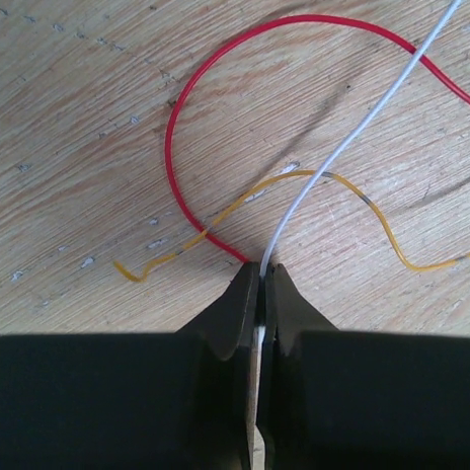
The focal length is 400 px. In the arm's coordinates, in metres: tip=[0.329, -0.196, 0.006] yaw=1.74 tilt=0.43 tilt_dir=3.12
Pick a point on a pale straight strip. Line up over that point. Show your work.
Pale straight strip: pixel (376, 110)
Where the gripper would land: (243, 270)
Offset right in the image ≈ 0.044 m
Offset up in the image ≈ 0.060 m
Image right, in the arm's axes = (cos(yaw), sin(yaw)) = (cos(1.74), sin(1.74)) = (-0.168, 0.986)
Image up, in the arm's axes = (-sin(yaw), cos(yaw)) = (-0.986, -0.168)
Move = offset right × image right + offset up × image up = 0.044 × (-0.168, 0.986) + 0.060 × (-0.986, -0.168) = (-0.067, 0.033) m
Target = tip + move = (0.329, -0.196) + (-0.067, 0.033) = (0.262, -0.163) m
Length of the move = √((-0.067)² + 0.033²) = 0.075 m
Lined up before the move (within 0.02 m)? 0.075 ≥ 0.02, so no
